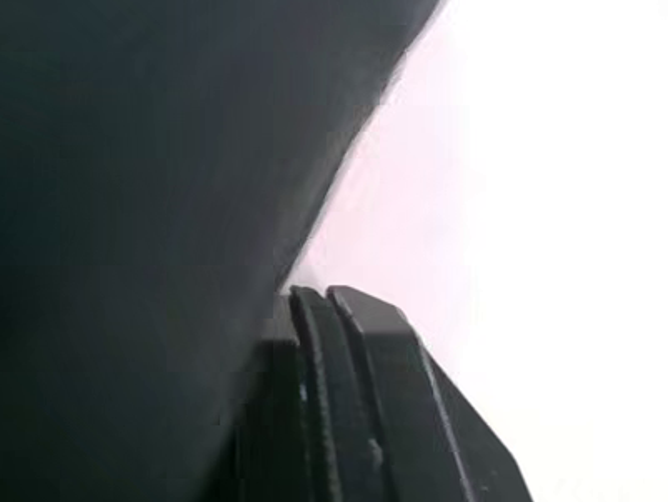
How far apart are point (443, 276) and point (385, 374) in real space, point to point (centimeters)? 5.2
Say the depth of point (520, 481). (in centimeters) 6.4
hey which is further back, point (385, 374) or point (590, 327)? point (590, 327)
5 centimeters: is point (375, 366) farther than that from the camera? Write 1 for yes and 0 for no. 1
